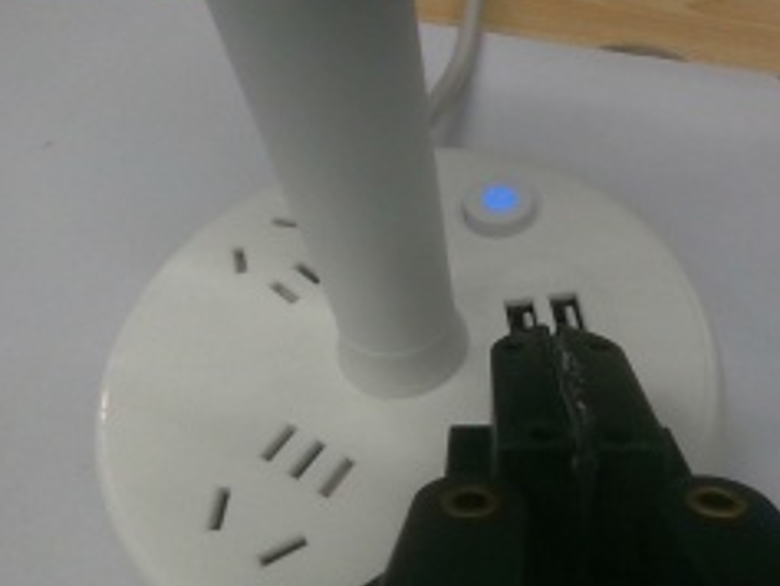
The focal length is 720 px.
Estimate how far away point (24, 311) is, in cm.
18.4
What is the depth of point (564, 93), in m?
0.23
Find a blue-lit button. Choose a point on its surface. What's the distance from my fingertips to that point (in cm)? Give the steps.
Where the fingertips would meet: at (536, 393), depth ≈ 11.2 cm
Blue-lit button: at (501, 199), depth ≈ 15.3 cm
Ahead = object depth - fingertip depth = 15.3 - 11.2 = 4.1 cm
Right of the fingertips ≈ -0.4 cm
Down from the fingertips ≈ -3.9 cm
Total distance = √(ahead² + right² + down²) = √(4.1² + (-0.4)² + (-3.9)²) = 5.7 cm
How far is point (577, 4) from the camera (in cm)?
29.7
